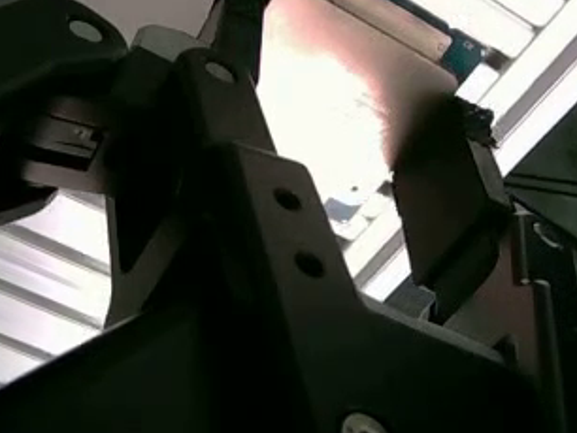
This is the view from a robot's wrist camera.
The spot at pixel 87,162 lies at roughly 4.2 in from the camera.
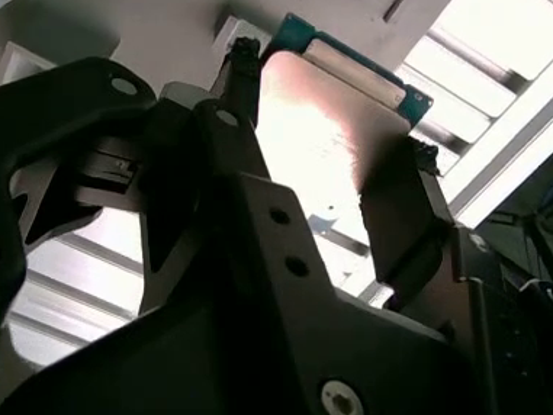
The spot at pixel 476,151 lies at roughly 11.1 in from the camera.
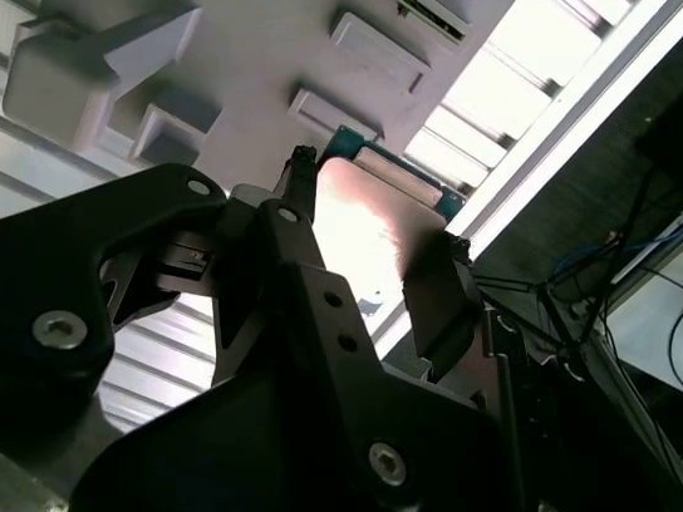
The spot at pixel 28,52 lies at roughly 5.9 in from the camera.
